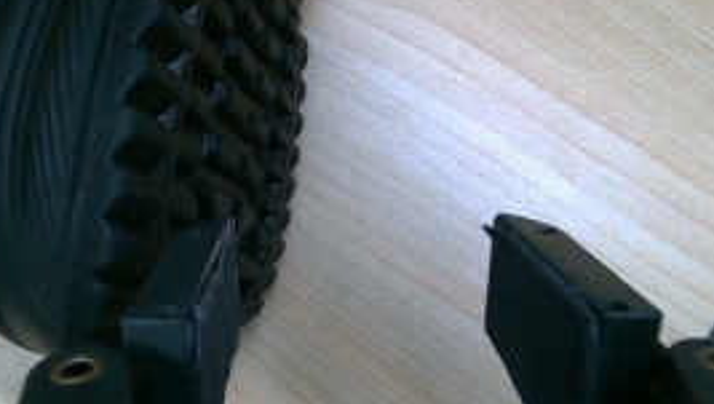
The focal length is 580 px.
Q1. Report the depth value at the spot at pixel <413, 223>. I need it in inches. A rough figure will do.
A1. Roughly 7 inches.

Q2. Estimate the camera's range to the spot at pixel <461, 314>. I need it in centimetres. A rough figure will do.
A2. About 17 centimetres from the camera.

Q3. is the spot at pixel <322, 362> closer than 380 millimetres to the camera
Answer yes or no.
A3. yes

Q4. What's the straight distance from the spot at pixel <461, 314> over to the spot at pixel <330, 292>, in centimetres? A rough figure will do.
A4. Looks like 4 centimetres.

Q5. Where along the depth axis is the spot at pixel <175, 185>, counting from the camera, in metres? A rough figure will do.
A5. Roughly 0.10 metres from the viewpoint.

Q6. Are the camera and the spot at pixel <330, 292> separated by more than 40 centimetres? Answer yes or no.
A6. no

